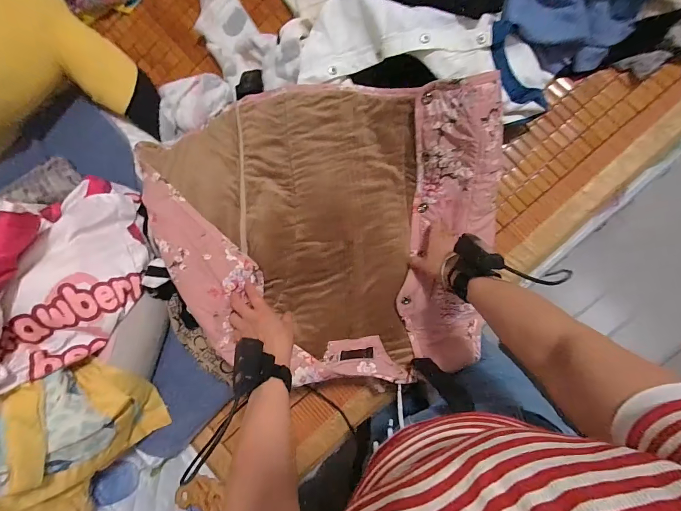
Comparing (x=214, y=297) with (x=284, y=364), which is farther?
(x=214, y=297)

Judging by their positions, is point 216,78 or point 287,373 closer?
point 287,373

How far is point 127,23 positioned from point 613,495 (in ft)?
3.392

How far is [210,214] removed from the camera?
1.873 ft

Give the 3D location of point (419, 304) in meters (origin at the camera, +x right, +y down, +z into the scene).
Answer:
(0.136, 0.085, 0.594)

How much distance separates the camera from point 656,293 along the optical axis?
3.678ft

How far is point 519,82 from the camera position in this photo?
560mm

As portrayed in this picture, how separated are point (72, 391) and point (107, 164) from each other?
0.445 meters

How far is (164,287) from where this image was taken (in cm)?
58.3

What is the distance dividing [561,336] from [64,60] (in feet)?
2.903

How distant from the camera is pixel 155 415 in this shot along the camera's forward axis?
602 millimetres

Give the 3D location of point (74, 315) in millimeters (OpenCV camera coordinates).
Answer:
(-377, 86, 492)

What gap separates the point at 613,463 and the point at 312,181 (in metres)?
0.490

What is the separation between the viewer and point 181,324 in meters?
0.601

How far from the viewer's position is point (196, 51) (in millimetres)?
743

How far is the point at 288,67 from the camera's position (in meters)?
0.595

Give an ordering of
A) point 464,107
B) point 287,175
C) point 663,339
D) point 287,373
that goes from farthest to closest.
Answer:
point 663,339 → point 287,175 → point 464,107 → point 287,373

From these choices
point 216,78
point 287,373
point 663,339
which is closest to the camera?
point 287,373

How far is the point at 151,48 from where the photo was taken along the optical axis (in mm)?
766

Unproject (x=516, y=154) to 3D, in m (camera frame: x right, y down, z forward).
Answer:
(0.330, -0.188, 0.650)

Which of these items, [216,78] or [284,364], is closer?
[284,364]

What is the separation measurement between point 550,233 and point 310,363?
1.599 ft

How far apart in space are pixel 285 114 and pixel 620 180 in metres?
0.594
